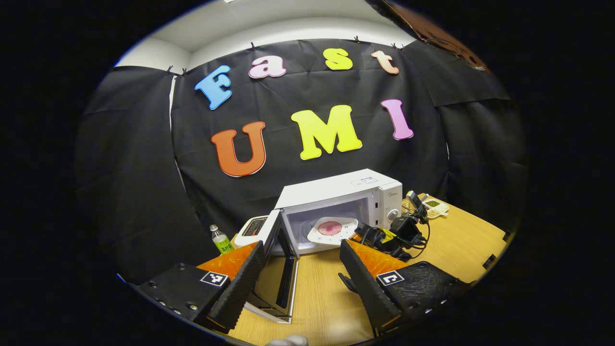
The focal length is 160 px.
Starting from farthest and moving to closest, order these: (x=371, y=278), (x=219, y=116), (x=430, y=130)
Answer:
(x=430, y=130) → (x=219, y=116) → (x=371, y=278)

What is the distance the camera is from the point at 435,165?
0.802 meters

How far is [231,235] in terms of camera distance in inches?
29.86

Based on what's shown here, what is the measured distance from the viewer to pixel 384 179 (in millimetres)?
459

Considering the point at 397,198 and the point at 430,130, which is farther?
the point at 430,130

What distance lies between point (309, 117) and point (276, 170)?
356 mm

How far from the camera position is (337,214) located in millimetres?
630

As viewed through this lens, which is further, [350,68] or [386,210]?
[350,68]

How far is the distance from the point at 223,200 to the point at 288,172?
0.387 m

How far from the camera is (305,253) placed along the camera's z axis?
47.2cm

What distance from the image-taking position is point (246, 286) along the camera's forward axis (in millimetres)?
76

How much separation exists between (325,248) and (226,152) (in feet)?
2.221

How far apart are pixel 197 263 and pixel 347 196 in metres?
0.910

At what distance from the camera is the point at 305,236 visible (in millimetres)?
541

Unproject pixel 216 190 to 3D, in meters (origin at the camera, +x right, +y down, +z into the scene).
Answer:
(-0.466, 0.087, 0.705)

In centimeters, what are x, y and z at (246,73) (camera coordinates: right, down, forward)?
(-35.1, -68.2, 65.9)

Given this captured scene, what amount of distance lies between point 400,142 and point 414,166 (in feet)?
0.665

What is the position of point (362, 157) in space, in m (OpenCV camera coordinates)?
(0.306, -0.113, 0.783)

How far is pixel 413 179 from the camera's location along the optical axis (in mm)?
810

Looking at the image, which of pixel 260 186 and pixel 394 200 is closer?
pixel 394 200

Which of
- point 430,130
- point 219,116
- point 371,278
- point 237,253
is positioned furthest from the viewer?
point 430,130

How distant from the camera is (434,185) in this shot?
84.3cm

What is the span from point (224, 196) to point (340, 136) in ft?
2.315
